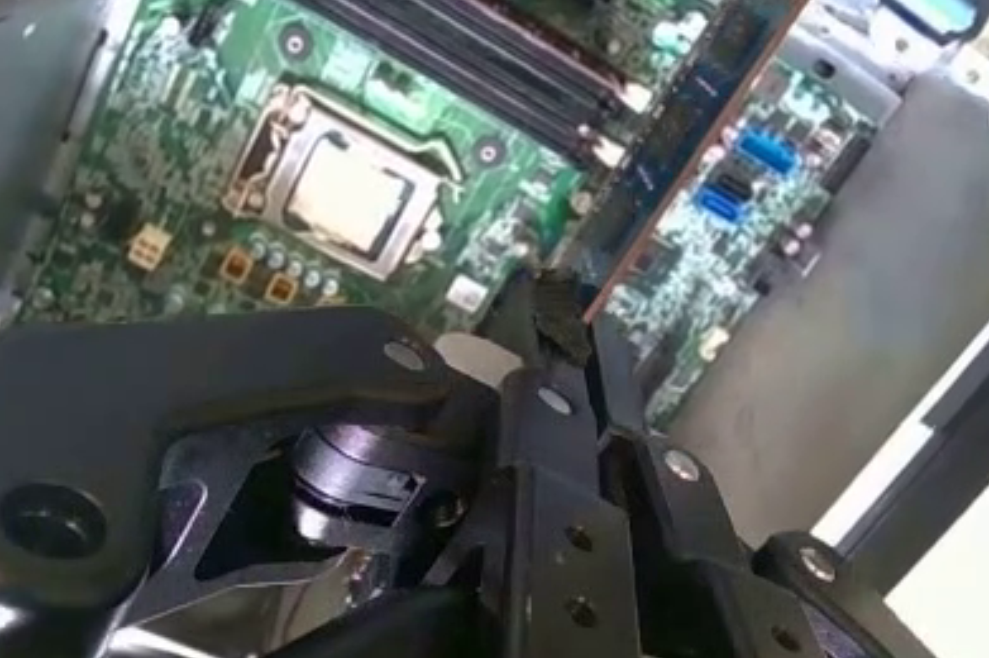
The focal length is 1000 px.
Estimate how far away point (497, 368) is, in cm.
13.6
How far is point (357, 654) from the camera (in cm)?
7.7
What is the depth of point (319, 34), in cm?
33.7
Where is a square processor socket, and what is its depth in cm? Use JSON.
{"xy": [355, 188], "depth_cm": 35.6}
